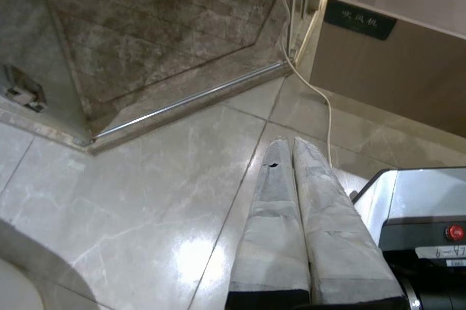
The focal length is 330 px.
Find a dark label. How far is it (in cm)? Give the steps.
Pixel: (345, 16)
Edge pixels: (325, 9), (391, 30)
Span in pixels = sqrt((391 - 325)**2 + (30 - 9)**2) = 69 px
Actual span ~ 9.8 cm
Depth = focal length * actual span / span in pixels = 330 * 9.8 / 69 = 46.9 cm
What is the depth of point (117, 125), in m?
0.822
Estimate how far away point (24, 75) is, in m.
0.594
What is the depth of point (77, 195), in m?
0.805
